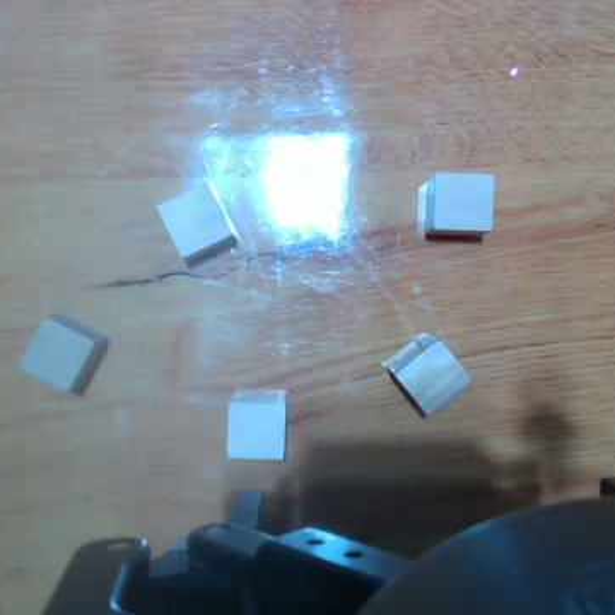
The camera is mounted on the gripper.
<question>Of the small pale block at (67, 349) or the pale wood block at (431, 376), which would a left-moving sweep hit last?</question>
<answer>the small pale block</answer>
<question>If you stood behind the camera looking the way it points, which hand would be on the side of the pale wood block at (431, 376): right or left?</question>
<answer>right</answer>
